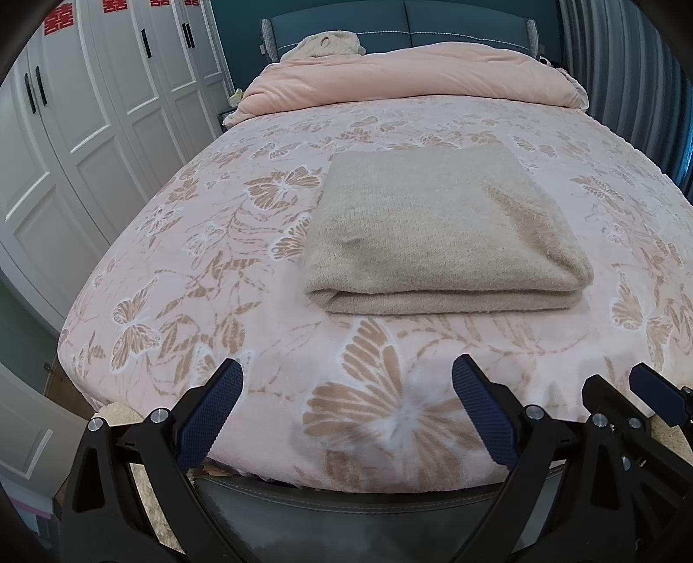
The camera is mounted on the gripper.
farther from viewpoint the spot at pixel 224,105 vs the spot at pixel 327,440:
The spot at pixel 224,105.
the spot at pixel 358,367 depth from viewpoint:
19.1 centimeters.
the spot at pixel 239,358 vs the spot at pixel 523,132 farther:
The spot at pixel 523,132.
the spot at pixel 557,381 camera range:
15.0 centimeters.
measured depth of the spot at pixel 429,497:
14.0 centimeters.
